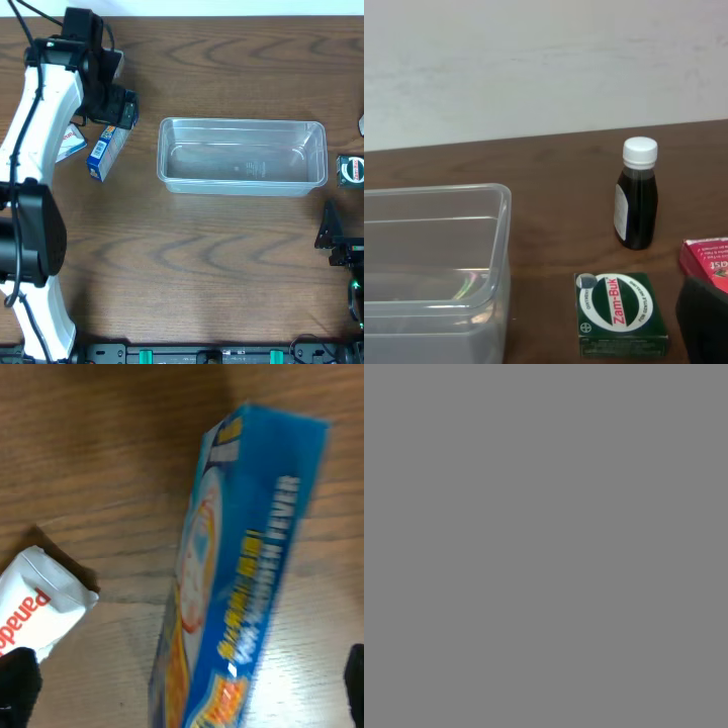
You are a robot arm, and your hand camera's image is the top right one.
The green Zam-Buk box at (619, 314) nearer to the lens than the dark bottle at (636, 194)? yes
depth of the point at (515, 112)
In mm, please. The depth is 579 millimeters.
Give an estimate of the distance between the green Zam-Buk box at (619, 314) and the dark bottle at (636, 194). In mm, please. approx 112 millimeters
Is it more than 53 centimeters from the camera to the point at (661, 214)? no
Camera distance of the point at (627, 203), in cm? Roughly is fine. That's 32 centimeters.
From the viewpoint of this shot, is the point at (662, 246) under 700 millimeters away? yes
